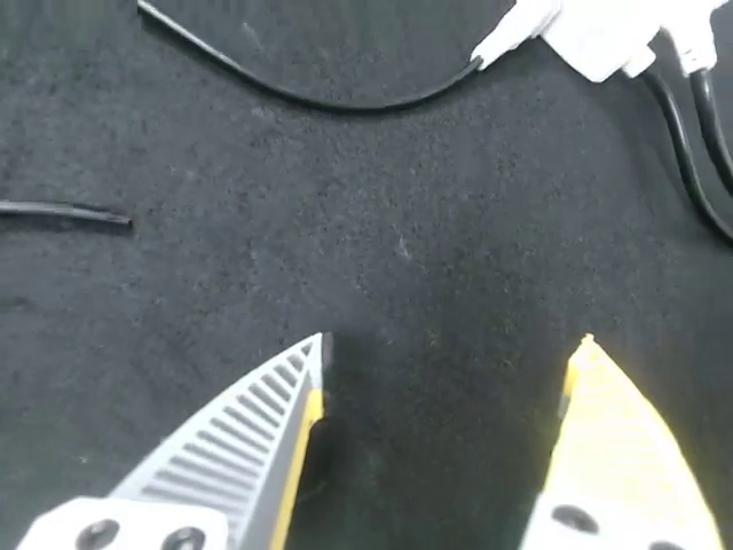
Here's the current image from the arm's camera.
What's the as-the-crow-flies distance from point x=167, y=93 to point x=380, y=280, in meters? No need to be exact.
Just about 0.09 m.
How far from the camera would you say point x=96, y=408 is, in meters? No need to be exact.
0.14 m, roughly.
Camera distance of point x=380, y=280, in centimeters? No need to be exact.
Depth: 17 cm.
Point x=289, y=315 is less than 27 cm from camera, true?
yes
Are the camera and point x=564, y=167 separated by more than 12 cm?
yes
